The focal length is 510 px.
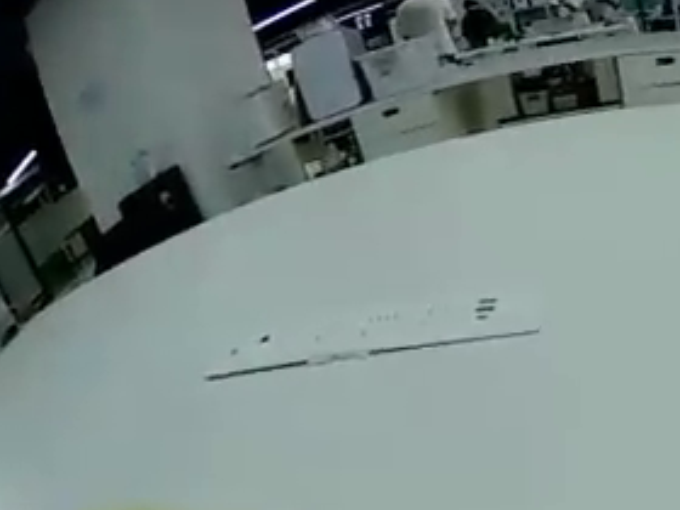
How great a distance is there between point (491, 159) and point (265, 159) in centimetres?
233.8

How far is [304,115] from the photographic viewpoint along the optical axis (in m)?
2.575

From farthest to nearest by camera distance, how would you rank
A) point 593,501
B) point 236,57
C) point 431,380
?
point 236,57 → point 431,380 → point 593,501

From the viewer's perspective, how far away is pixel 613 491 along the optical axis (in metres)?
0.173

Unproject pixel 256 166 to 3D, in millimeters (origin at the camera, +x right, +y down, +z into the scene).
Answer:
(-513, -527, 2985)

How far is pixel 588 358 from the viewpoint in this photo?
0.833ft

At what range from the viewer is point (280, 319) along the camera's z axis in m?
0.485

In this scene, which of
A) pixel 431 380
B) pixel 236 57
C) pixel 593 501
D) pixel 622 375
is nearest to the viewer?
pixel 593 501

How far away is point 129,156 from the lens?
2.796 metres

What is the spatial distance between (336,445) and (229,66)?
314.5 centimetres

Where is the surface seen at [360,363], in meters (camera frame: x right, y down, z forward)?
(0.014, 0.075, 0.354)

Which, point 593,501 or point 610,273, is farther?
point 610,273

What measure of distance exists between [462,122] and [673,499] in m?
2.438

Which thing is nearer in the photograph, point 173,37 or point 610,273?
point 610,273

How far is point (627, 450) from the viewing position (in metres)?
0.187

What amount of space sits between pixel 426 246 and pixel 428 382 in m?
0.212

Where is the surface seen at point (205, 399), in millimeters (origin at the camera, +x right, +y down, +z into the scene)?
(-120, 112, 416)

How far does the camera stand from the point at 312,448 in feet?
0.964

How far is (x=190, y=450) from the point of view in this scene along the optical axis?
358 millimetres

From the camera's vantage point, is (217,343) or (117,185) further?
(117,185)

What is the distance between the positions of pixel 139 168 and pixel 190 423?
2.691m

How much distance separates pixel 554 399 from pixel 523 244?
20.1 cm

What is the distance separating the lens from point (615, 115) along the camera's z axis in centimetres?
72.8
